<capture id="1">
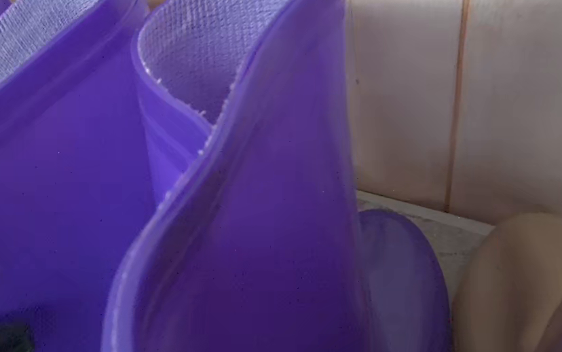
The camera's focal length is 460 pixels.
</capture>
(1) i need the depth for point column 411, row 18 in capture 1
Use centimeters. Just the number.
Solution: 34.1
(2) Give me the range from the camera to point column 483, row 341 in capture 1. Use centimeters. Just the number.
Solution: 30.1
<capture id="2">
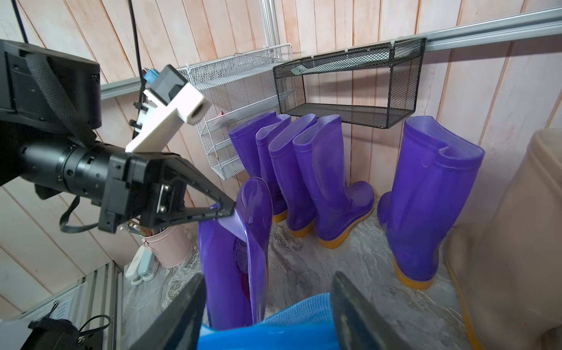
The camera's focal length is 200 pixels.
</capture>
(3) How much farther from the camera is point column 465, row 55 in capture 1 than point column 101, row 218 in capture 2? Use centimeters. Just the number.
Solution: 18.1
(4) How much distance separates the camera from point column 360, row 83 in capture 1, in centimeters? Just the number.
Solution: 39.1
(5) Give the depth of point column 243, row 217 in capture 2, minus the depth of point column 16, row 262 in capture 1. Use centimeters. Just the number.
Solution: 5.5
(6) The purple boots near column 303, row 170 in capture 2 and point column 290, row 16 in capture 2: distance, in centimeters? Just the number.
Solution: 52.5
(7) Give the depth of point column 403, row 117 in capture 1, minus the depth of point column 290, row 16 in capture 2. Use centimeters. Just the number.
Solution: -23.4
